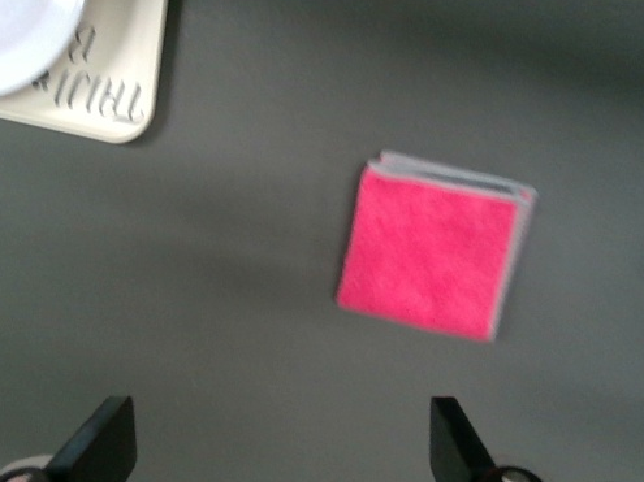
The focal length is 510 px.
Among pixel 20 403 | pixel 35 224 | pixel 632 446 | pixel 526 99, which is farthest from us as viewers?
pixel 20 403

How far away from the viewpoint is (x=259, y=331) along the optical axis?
1.398 feet

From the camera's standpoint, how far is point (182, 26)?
383 millimetres

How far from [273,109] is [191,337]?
0.678 feet

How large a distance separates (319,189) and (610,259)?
0.22 metres

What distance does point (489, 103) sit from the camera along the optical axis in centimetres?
36.2

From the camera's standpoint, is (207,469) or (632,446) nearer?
(632,446)

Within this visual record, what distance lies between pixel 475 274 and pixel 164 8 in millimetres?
308

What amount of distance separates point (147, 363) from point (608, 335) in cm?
38.0

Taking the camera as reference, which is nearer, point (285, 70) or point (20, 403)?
point (285, 70)

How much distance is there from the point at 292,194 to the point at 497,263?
163 millimetres

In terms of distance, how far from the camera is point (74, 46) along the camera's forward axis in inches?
15.65

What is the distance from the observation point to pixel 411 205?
0.37 metres

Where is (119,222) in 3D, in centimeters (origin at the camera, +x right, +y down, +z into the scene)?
(-17.3, -1.6, 42.4)

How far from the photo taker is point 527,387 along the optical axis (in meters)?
0.40

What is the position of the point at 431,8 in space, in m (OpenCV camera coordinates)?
(0.077, -0.164, 0.355)

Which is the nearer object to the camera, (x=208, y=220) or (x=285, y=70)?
(x=285, y=70)

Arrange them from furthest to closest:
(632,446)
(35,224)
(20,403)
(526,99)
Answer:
(20,403) > (35,224) > (632,446) > (526,99)

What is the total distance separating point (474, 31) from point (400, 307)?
20.7 centimetres

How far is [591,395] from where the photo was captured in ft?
1.30

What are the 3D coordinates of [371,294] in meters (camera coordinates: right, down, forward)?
(0.038, 0.041, 0.392)

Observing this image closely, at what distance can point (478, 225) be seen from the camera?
1.203ft

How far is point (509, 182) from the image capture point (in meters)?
0.36
